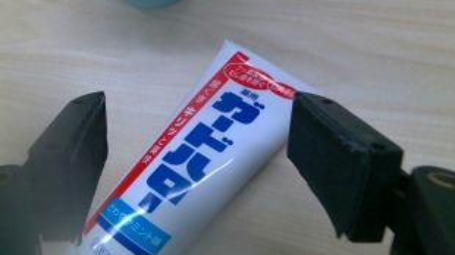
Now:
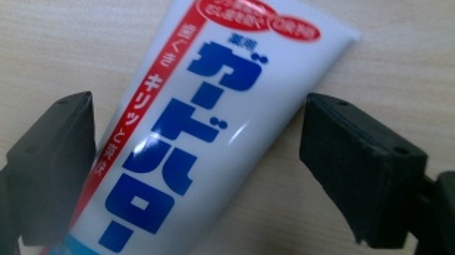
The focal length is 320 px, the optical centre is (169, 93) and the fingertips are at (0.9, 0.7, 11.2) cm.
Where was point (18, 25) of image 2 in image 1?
[90, 84]
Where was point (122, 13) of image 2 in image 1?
[163, 77]
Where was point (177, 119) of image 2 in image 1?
[201, 135]
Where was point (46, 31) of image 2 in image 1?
[110, 88]
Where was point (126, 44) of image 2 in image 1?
[166, 96]
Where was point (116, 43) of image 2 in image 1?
[159, 95]
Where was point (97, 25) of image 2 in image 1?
[146, 84]
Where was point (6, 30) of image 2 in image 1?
[82, 87]
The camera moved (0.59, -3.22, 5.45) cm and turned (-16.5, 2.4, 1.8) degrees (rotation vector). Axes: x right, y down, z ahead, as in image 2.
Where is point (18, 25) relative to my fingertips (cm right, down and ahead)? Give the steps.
Match in image 1: (90, 84)
Lens distortion: small
Without the rotation = (90, 84) rotated by (16.5, -2.4, -1.8) degrees = (69, -9)
Shift in x = 69 - 18 = 51 px
Pixels from centre = 69 - 169 = -100 px
Depth = (focal length * move right - pixels from centre * move ahead) / shift = (320 * 0.59 - (-100) * 5.45) / 51 = (188.8 - (-545)) / 51 = 733.8 / 51 = 14.4 cm
Right of the camera = (x - centre x) * depth / focal length = (18 - 169) * 14.4 / 320 = -6.8 cm
Down from the camera = (y - centre y) * depth / focal length = (25 - 93) * 14.4 / 320 = -3.1 cm
Offset = (right, down, depth) - fingertips = (-6.8, -3.1, 14.4) - (0.9, 0.7, 11.2) = (-7.7, -3.8, 3.2) cm
If I closed now, would that point be between the fingertips? no
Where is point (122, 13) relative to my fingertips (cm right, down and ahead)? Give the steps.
Match in image 1: (163, 77)
Lens distortion: small
Without the rotation = (163, 77) rotated by (16.5, -2.4, -1.8) degrees = (147, -19)
Shift in y = -19 - 13 = -32 px
Pixels from centre = -19 - 93 = -112 px
Depth = (focal length * move down - pixels from centre * move ahead) / shift = (320 * (-3.22) - (-112) * 5.45) / (-32) = (-1030.4 - (-610.4)) / (-32) = -420 / (-32) = 13.1 cm
Right of the camera = (x - centre x) * depth / focal length = (122 - 169) * 13.1 / 320 = -1.9 cm
Down from the camera = (y - centre y) * depth / focal length = (13 - 93) * 13.1 / 320 = -3.3 cm
Offset = (right, down, depth) - fingertips = (-1.9, -3.3, 13.1) - (0.9, 0.7, 11.2) = (-2.8, -4.0, 1.9) cm
If I closed now, would that point be between the fingertips? no
